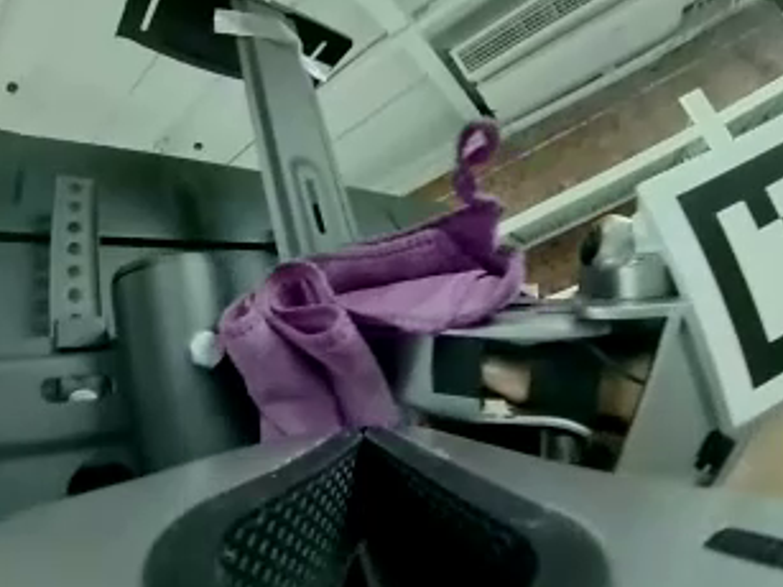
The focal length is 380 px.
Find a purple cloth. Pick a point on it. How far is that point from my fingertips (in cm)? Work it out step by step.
Where the fingertips would meet: at (373, 421), depth ~ 11.0 cm
Purple cloth: at (292, 335), depth ~ 12.0 cm
Forward = object depth - fingertip depth = 12.0 - 11.0 = 1.0 cm
Right of the fingertips ~ -2.6 cm
Down from the fingertips ~ -2.4 cm
Distance = sqrt(forward**2 + right**2 + down**2) = sqrt(1.0**2 + (-2.6)**2 + (-2.4)**2) = 3.7 cm
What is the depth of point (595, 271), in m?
0.116
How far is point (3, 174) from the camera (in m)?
0.240
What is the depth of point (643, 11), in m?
1.474
